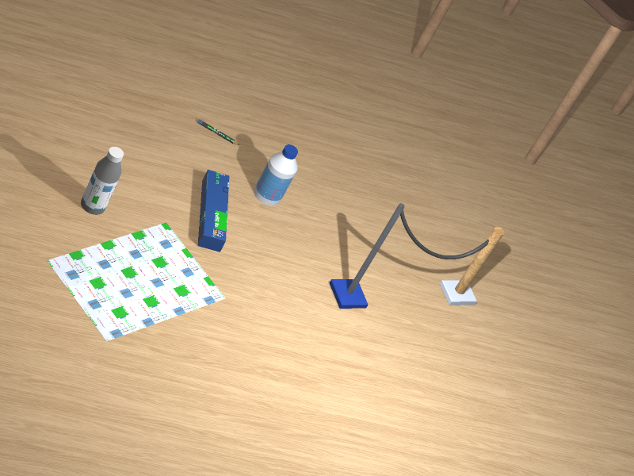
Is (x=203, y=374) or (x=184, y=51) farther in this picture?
(x=184, y=51)

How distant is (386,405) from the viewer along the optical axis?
3.786m

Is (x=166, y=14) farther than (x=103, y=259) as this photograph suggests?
Yes

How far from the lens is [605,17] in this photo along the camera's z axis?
13.745 feet

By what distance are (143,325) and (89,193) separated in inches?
11.93

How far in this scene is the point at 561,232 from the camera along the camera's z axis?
435.1cm

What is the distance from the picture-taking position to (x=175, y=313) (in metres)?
3.735

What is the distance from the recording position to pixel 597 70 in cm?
483.6

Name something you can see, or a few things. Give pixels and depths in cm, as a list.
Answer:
- bottle [103, 182]: 376.8 cm

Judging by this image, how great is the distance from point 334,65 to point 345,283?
69.5 centimetres

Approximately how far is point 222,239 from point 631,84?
51.21 inches

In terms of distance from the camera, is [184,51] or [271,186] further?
[184,51]

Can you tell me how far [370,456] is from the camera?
368.1 cm

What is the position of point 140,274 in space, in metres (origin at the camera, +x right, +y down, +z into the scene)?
(-0.344, 0.072, 3.769)

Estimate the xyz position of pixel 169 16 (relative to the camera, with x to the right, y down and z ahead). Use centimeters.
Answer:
(-33.1, -49.7, 433.5)

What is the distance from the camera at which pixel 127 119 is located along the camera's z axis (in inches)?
159.63

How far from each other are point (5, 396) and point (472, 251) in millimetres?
1050

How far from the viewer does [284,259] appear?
3951 mm
